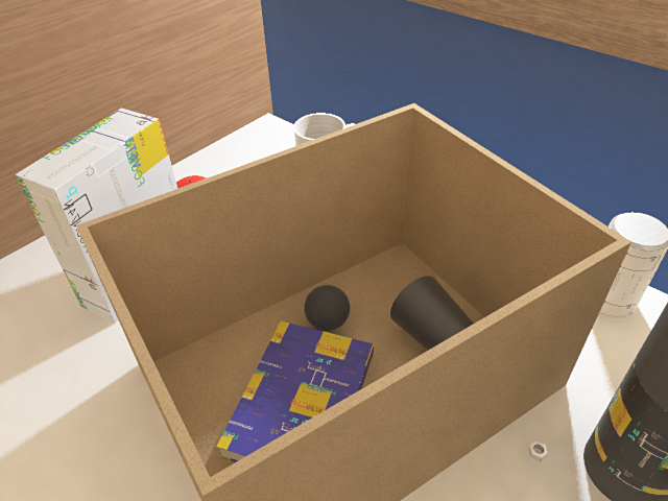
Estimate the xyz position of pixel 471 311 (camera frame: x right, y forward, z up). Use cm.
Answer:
(17.5, 71.4, -7.8)

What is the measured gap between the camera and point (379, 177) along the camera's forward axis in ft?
2.306

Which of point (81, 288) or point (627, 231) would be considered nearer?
point (627, 231)

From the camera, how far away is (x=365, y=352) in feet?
2.115

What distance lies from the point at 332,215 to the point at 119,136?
0.266 m

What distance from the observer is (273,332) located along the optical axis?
0.698 m

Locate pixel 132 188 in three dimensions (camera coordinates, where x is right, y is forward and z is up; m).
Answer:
(-0.242, 0.670, 0.074)

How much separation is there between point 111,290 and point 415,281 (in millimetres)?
342

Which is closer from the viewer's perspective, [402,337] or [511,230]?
[511,230]

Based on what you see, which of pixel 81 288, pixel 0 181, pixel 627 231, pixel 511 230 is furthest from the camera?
pixel 0 181

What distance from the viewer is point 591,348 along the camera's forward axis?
672 mm

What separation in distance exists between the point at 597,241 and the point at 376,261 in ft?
1.091

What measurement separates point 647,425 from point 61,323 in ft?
2.184

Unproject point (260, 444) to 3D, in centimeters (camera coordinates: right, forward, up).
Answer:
(-7.4, 56.5, -19.6)

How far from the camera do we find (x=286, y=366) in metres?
0.633

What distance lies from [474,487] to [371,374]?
0.537ft

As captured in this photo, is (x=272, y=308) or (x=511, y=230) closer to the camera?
(x=511, y=230)

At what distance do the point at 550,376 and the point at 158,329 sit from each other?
0.434 meters

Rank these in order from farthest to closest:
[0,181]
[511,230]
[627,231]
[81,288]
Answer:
[0,181] → [81,288] → [627,231] → [511,230]

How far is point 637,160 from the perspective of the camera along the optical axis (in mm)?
2539

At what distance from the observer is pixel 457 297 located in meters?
0.732

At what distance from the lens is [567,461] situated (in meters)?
0.570

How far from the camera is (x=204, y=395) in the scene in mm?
634
